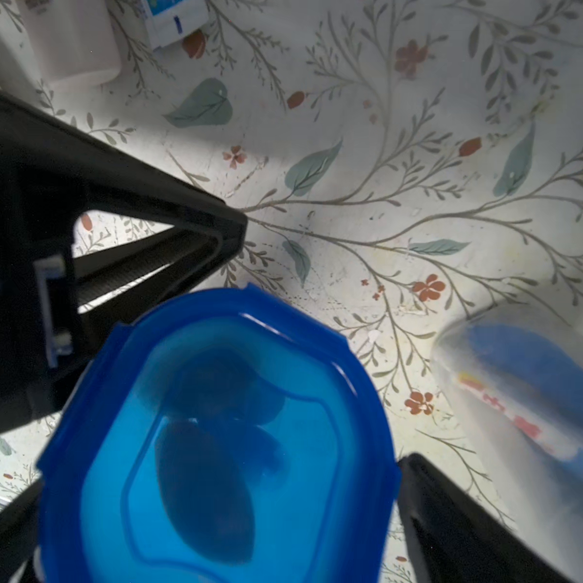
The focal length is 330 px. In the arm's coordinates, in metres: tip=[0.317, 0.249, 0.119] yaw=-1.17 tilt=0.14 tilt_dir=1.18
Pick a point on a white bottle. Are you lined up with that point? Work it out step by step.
White bottle: pixel (71, 33)
Where the gripper would land: (267, 307)
Gap right in the picture ~ -0.082 m
Gap up in the picture ~ 0.124 m
Picture right, in the arm's axes = (cos(yaw), sin(yaw)) = (cos(-1.17), sin(-1.17)) = (0.390, -0.921)
Picture up, in the arm's axes = (-sin(yaw), cos(yaw)) = (0.921, 0.390)
Move = gap right * picture right + gap up * picture up = -0.082 * (0.390, -0.921) + 0.124 * (0.921, 0.390) = (0.082, 0.124) m
Goal = tip + move = (0.317, 0.249) + (0.082, 0.124) = (0.399, 0.373) m
Length of the move = sqrt(0.082**2 + 0.124**2) = 0.149 m
Lined up (within 0.02 m)? 0.149 >= 0.02, so no
